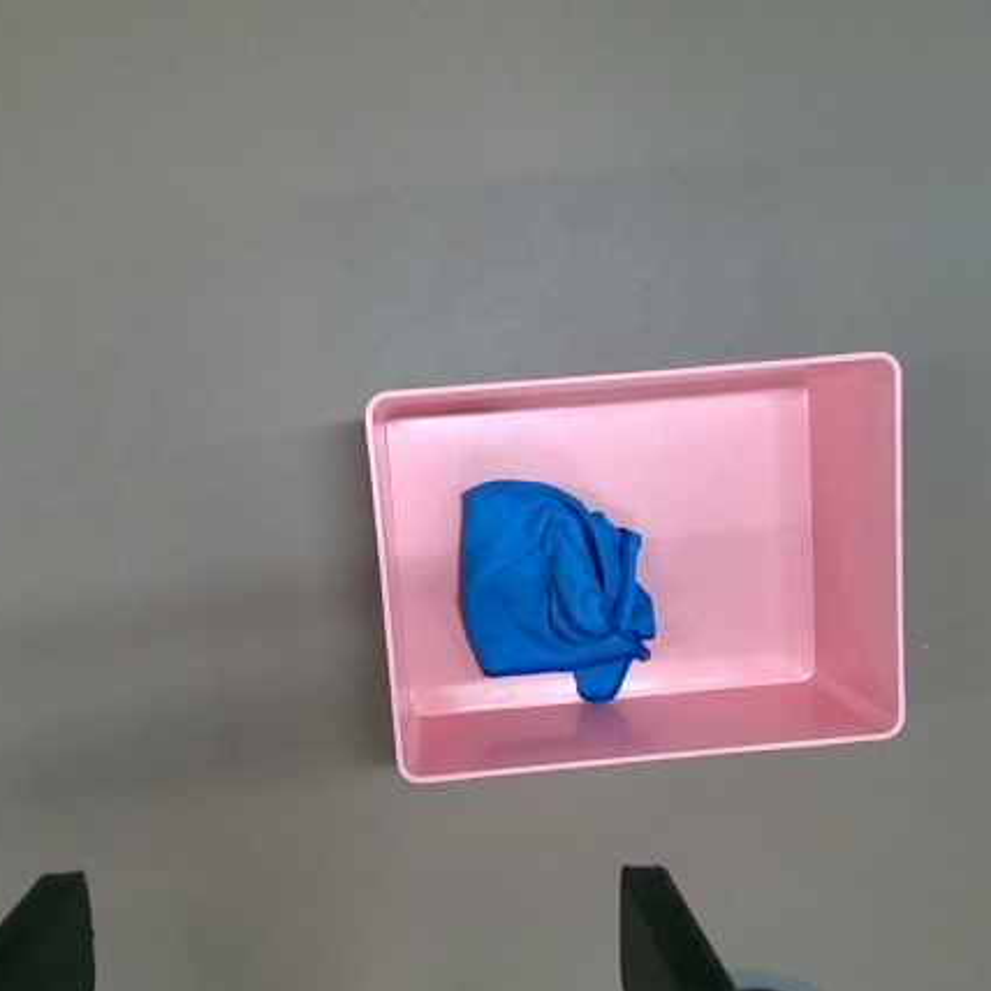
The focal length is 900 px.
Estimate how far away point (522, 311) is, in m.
0.607
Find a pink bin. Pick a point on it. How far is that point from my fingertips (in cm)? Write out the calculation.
Where the fingertips would meet: pixel (356, 885), depth ≈ 16.4 cm
Pink bin: pixel (758, 480), depth ≈ 63.0 cm
Ahead = object depth - fingertip depth = 63.0 - 16.4 = 46.6 cm
Right of the fingertips ≈ 25.2 cm
Down from the fingertips ≈ -11.5 cm
Straight-line distance = √(ahead² + right² + down²) = √(46.6² + 25.2² + (-11.5)²) = 54.2 cm
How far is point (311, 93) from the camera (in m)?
0.583
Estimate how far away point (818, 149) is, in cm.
59.6
